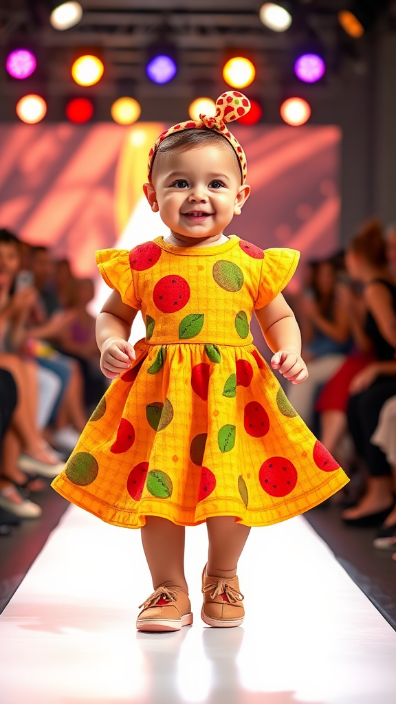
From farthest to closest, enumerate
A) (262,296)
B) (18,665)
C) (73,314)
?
1. (73,314)
2. (262,296)
3. (18,665)

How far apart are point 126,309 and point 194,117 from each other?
17.6ft

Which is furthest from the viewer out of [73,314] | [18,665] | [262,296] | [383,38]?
[383,38]

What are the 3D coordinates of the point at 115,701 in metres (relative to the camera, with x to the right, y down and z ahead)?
(-0.14, 0.57, 1.53)

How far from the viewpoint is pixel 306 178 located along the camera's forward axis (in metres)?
8.31

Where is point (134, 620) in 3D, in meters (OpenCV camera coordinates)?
(-0.14, 0.59, 2.05)

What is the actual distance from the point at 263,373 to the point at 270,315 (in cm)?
16

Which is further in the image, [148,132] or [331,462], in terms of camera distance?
[148,132]

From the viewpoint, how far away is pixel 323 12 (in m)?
6.57

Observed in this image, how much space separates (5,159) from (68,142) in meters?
0.57

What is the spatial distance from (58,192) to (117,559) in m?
5.95

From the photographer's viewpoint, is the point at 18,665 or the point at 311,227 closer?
the point at 18,665

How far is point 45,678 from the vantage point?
1.65 metres

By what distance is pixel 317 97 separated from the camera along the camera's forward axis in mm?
8453

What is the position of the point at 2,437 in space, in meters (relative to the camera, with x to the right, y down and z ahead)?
(-0.74, 0.32, 3.53)

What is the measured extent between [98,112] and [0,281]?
4.79m

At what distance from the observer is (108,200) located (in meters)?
8.19

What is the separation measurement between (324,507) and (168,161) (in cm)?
239

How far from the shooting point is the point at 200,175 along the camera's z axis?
6.46 ft

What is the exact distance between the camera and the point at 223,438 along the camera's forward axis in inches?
75.3

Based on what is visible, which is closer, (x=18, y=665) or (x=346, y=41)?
(x=18, y=665)

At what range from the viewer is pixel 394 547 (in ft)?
10.2

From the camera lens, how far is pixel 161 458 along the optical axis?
75.1 inches
